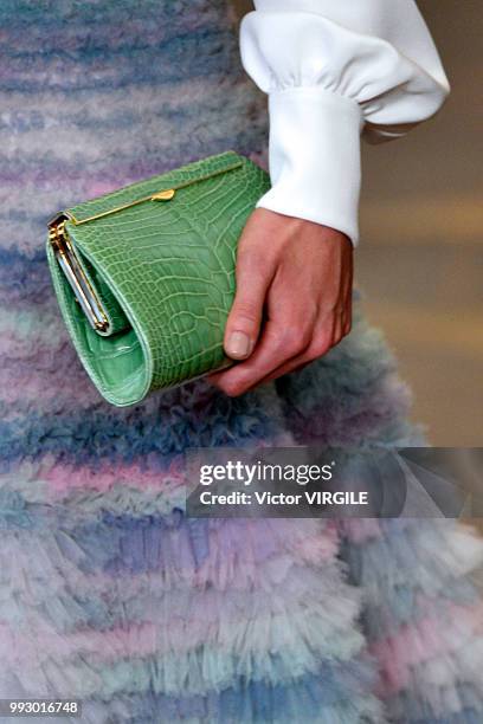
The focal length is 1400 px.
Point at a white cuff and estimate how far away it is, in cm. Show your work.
Location: (315, 157)
Opposite edges: (304, 86), (326, 225)
Size in the image = sqrt((326 - 304)^2 + (225 - 86)^2) = 141 px
Actual size: about 10.0 cm
Depth = focal length * actual size / size in the image = 1400 * 10.0 / 141 = 99.3 cm
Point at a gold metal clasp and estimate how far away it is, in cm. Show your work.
Location: (76, 275)
Opposite edges: (51, 221), (104, 334)
Size in the image = sqrt((104 - 51)^2 + (334 - 221)^2) = 125 px
Actual size: about 8.4 cm
Depth = focal length * actual size / size in the image = 1400 * 8.4 / 125 = 94.1 cm
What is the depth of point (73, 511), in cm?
99.7
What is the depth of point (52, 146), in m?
1.060
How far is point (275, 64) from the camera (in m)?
1.013
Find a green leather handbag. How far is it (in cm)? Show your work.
Location: (154, 275)
Opposite edges: (97, 386), (227, 152)
Size in the image = sqrt((227 - 97)^2 + (386 - 152)^2) = 268 px
Actual size: about 18.2 cm
Depth = focal length * actual size / size in the image = 1400 * 18.2 / 268 = 95.1 cm
